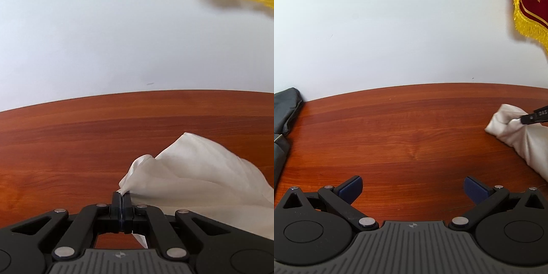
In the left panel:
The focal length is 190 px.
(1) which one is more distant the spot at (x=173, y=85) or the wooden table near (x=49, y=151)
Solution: Of the spot at (x=173, y=85) and the wooden table near (x=49, y=151), the one with the larger depth is the spot at (x=173, y=85).
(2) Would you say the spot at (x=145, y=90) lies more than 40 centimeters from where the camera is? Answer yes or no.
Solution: yes
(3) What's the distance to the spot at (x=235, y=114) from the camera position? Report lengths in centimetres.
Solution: The spot at (x=235, y=114) sits 42.1 centimeters from the camera.
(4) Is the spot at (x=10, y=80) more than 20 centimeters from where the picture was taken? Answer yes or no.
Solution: yes
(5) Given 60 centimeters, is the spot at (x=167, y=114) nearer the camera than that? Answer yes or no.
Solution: yes
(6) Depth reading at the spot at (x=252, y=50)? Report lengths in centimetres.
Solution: The scene depth at the spot at (x=252, y=50) is 39.3 centimeters.
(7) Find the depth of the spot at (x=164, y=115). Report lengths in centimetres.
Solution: From the viewpoint of this photo, the spot at (x=164, y=115) is 44.2 centimeters away.
